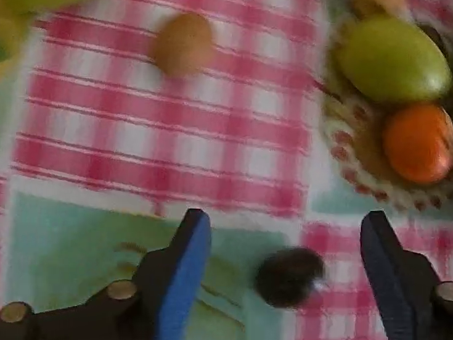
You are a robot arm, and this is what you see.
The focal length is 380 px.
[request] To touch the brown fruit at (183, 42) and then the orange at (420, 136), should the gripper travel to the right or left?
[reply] Right.
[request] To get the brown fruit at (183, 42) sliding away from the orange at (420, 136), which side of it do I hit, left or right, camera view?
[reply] Right.
